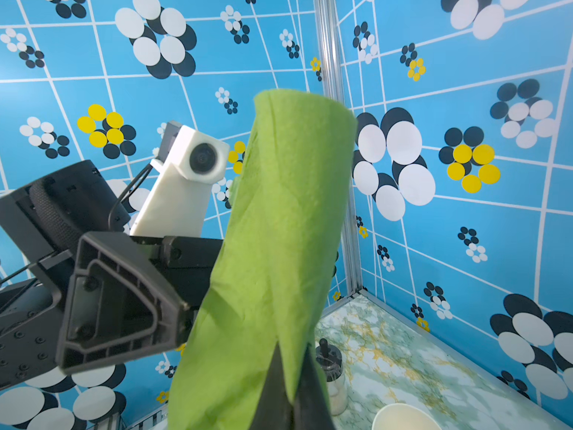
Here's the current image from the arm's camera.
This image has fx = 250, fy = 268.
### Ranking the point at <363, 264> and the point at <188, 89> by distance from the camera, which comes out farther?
point at <363, 264>

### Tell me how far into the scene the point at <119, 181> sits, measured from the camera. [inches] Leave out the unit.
20.3

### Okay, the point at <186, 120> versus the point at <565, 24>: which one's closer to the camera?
point at <565, 24>

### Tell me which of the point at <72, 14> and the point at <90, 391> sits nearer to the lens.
point at <72, 14>

